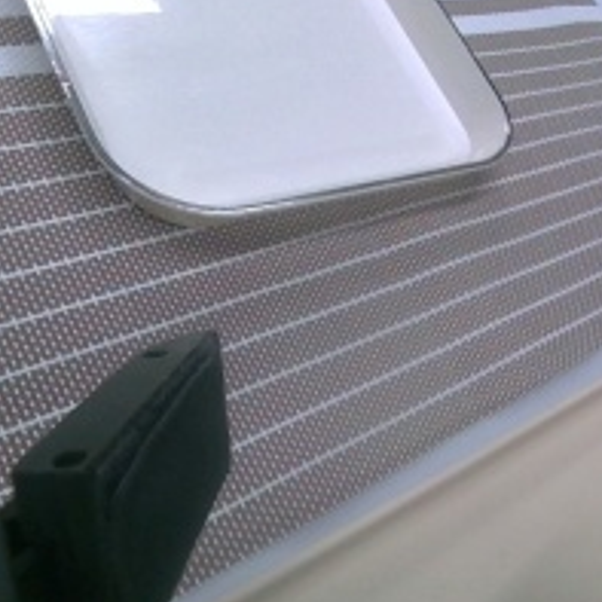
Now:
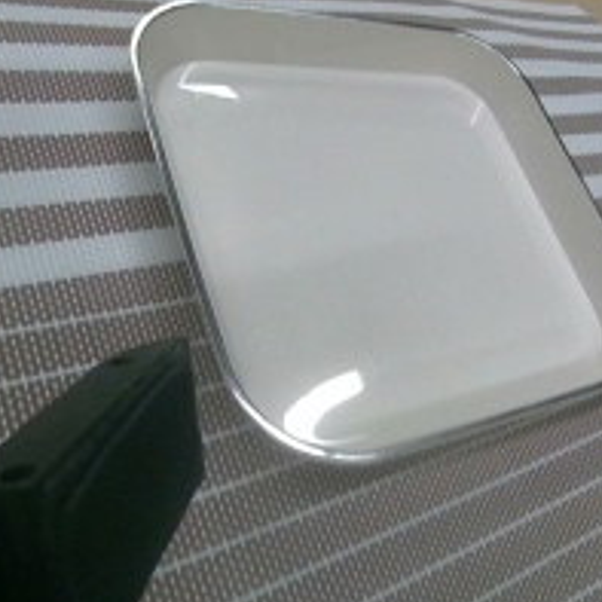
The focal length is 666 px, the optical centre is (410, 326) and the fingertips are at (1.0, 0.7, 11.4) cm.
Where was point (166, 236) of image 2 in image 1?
[34, 52]
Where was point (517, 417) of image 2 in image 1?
[376, 189]
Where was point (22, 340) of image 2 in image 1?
out of view
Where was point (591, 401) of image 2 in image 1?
[457, 194]
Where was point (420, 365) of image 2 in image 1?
[285, 157]
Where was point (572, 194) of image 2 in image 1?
[441, 31]
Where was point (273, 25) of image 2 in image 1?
out of view
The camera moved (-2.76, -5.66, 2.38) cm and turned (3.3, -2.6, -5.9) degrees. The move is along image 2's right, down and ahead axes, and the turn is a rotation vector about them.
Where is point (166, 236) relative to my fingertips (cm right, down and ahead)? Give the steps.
In image 1: (34, 52)
Lens distortion: small
Corrected for the turn = (34, 52) rotated by (-3.3, 2.6, 5.9) degrees = (107, 68)
Parallax in y = 68 − 236 = -168 px
Pixels from centre = 68 − 326 = -258 px
Depth = (focal length × move down − pixels from centre × move ahead) / parallax = (666 × (-5.66) − (-258) × 2.38) / (-168) = (-3769.56 − (-614.04)) / (-168) = -3155.52 / (-168) = 18.8 cm
Right of the camera = (x − centre x) × depth / focal length = (166 − 410) × 18.8 / 666 = -6.9 cm
Down from the camera = (y − centre y) × depth / focal length = (236 − 326) × 18.8 / 666 = -2.5 cm
From the fingertips = (right, down, depth) − fingertips = (-6.9, -2.5, 18.8) − (1.0, 0.7, 11.4) = (-7.9, -3.2, 7.4) cm
Between the fingers? no
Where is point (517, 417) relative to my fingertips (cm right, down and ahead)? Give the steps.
In image 1: (376, 189)
Lens distortion: small
Corrected for the turn = (376, 189) rotated by (-3.3, 2.6, 5.9) degrees = (419, 227)
Parallax in y = 227 − 417 = -190 px
Pixels from centre = 227 − 326 = -99 px
Depth = (focal length × move down − pixels from centre × move ahead) / parallax = (666 × (-5.66) − (-99) × 2.38) / (-190) = (-3769.56 − (-235.62)) / (-190) = -3533.94 / (-190) = 18.6 cm
Right of the camera = (x − centre x) × depth / focal length = (517 − 410) × 18.6 / 666 = 3.0 cm
Down from the camera = (y − centre y) × depth / focal length = (417 − 326) × 18.6 / 666 = 2.5 cm
From the fingertips = (right, down, depth) − fingertips = (3.0, 2.5, 18.6) − (1.0, 0.7, 11.4) = (2.0, 1.8, 7.2) cm
Between the fingers? no
